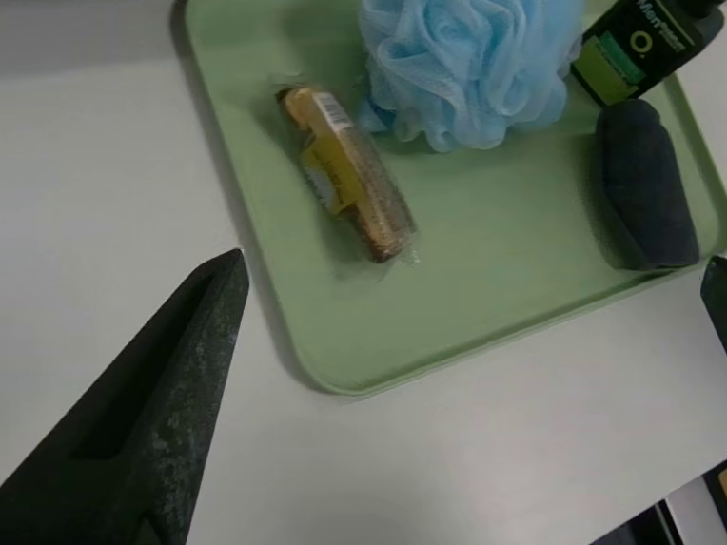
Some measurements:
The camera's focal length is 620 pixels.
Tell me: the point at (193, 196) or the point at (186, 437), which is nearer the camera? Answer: The point at (186, 437)
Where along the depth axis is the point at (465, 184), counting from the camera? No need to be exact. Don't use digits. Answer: Forty-two centimetres
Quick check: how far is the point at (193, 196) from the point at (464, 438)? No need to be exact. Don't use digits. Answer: Twenty-one centimetres
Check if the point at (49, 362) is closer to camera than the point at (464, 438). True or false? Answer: True
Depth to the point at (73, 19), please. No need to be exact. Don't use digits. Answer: Thirty-seven centimetres
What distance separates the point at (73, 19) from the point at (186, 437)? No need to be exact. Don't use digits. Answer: Thirty-five centimetres
